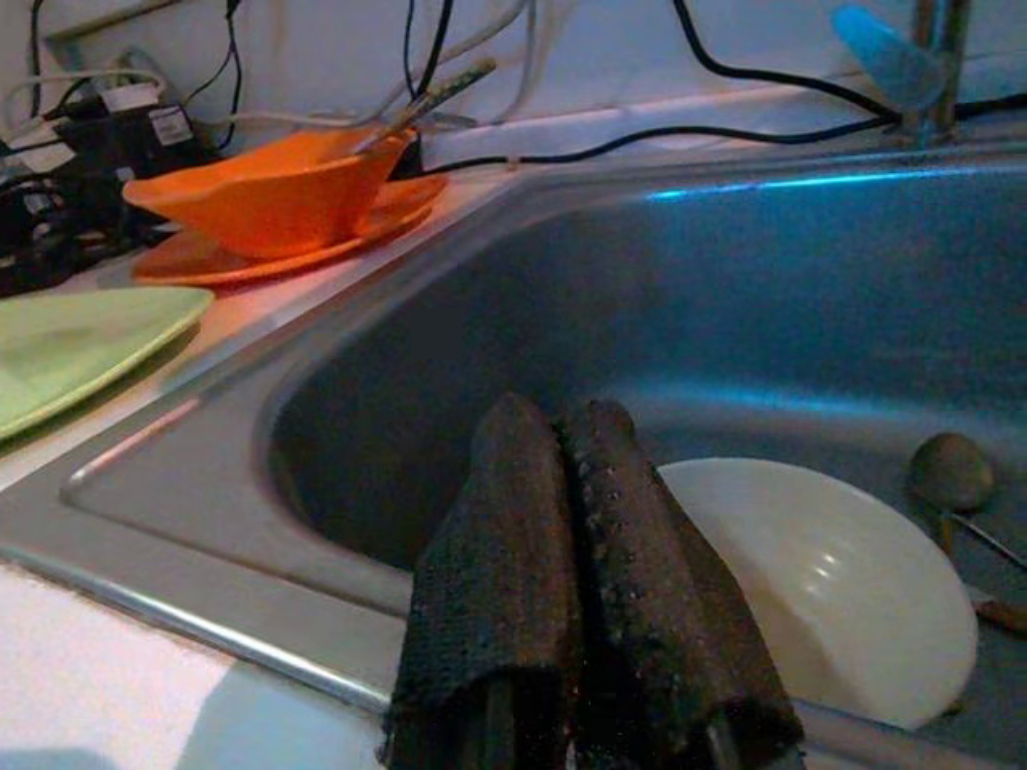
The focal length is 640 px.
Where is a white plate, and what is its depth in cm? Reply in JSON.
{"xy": [828, 578], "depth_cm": 29.7}
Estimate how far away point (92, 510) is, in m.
0.191
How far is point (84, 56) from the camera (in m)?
0.724
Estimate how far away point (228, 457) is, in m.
0.205
